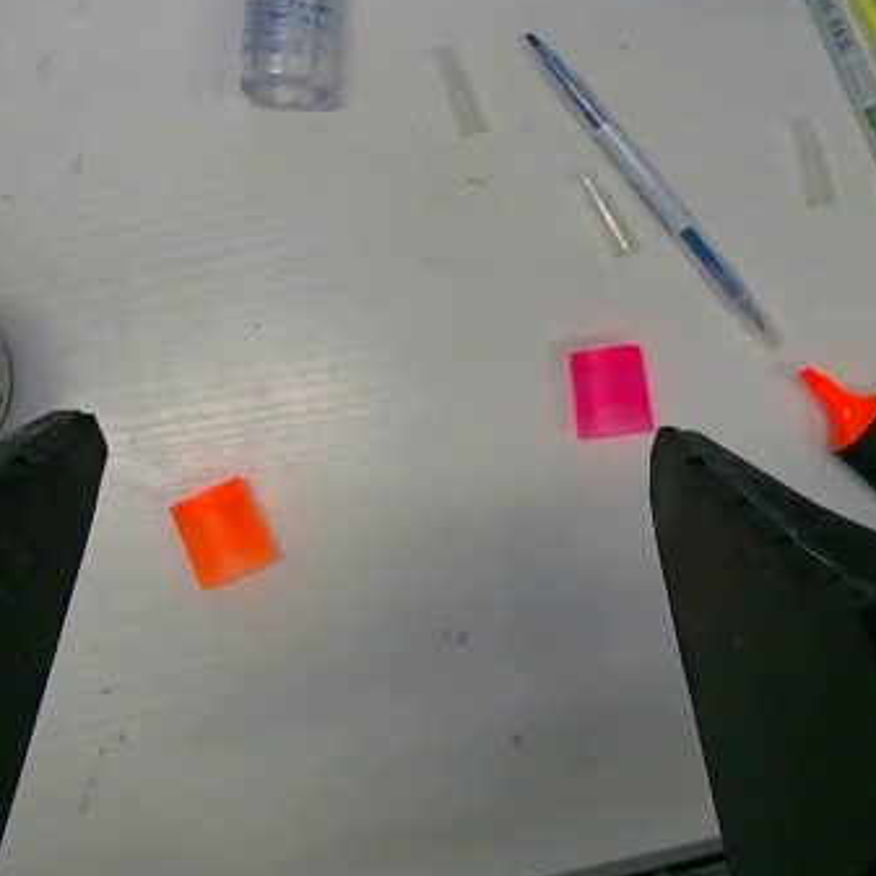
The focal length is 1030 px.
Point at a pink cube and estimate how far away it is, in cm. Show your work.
Position in the image: (612, 391)
Opposite edges: (608, 347), (616, 438)
Apparent size = sqrt((616 - 608)**2 + (438 - 347)**2) = 91 px
Actual size ~ 3.2 cm
Depth = focal length * actual size / apparent size = 1030 * 3.2 / 91 = 36.2 cm
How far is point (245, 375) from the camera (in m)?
0.358
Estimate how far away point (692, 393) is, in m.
0.365
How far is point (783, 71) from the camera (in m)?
0.385
